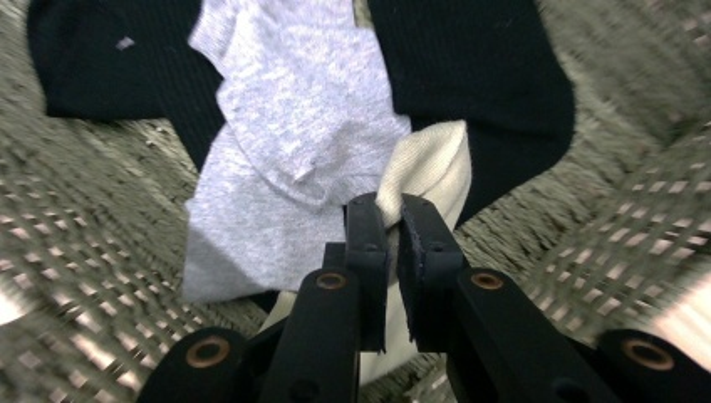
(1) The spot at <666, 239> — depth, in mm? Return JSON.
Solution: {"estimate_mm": 130}
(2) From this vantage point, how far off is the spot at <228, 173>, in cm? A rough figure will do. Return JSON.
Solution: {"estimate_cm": 16}
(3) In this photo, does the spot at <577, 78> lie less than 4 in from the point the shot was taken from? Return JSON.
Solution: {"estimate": false}
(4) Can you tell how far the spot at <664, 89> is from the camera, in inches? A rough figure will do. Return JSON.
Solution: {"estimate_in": 7}
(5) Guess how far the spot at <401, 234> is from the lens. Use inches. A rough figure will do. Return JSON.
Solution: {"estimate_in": 4}
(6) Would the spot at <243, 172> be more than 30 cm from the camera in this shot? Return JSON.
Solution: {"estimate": false}
